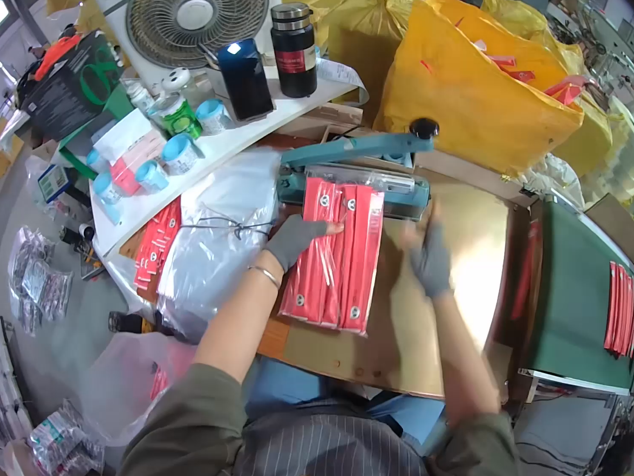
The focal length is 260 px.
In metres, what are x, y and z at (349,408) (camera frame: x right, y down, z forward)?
(0.067, 0.345, 0.443)

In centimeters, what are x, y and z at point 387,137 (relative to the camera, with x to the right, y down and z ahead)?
(11.0, -15.5, 37.2)

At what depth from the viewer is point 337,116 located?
0.53 m

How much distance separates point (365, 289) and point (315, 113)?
38.5cm

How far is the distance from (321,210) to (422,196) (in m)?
0.20

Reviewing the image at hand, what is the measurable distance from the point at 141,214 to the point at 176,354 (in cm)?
31.2

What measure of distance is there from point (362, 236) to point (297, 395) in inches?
13.81

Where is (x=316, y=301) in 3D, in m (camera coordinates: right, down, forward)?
(-0.001, 0.102, 0.415)

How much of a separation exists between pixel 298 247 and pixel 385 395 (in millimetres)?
405

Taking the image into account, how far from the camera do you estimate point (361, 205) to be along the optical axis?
0.41 m

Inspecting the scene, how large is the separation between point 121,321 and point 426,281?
2.915 feet

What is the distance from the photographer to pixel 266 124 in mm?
496

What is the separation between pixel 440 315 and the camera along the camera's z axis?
0.34 metres

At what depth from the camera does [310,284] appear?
0.42 meters

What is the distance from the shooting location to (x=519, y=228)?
51.5 centimetres

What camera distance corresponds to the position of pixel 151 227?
49.5 centimetres

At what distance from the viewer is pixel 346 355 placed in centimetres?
45.6

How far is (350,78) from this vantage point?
52.2 cm
